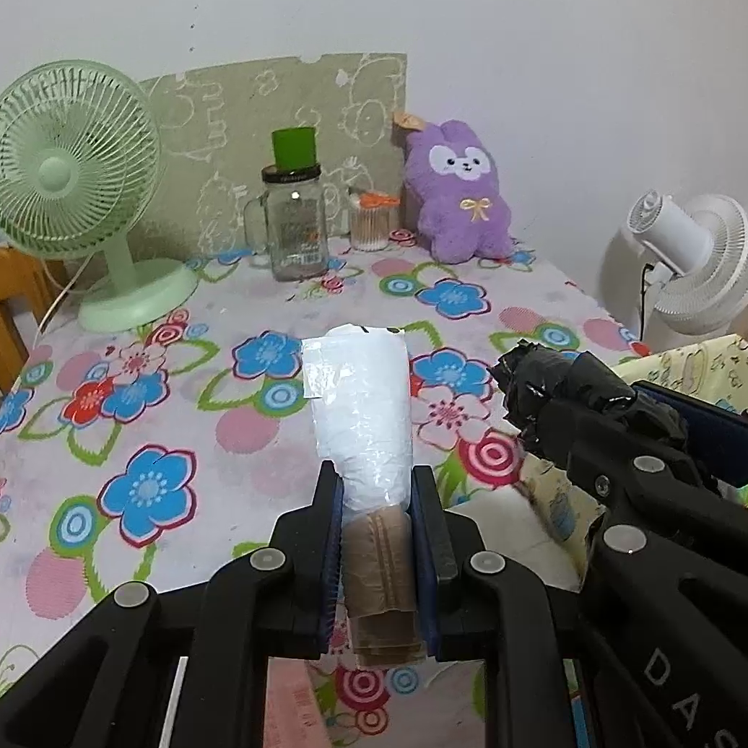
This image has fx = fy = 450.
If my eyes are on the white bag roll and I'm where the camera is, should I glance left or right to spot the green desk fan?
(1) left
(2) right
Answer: (1) left
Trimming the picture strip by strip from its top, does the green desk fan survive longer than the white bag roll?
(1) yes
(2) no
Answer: (2) no
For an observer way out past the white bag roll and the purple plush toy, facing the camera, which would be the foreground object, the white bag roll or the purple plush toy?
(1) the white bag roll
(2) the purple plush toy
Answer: (2) the purple plush toy
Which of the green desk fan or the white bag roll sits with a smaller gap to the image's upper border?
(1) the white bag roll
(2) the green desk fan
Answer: (2) the green desk fan
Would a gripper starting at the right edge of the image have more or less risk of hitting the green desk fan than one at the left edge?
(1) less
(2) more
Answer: (1) less
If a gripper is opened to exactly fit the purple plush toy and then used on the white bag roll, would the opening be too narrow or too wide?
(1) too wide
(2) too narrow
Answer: (1) too wide
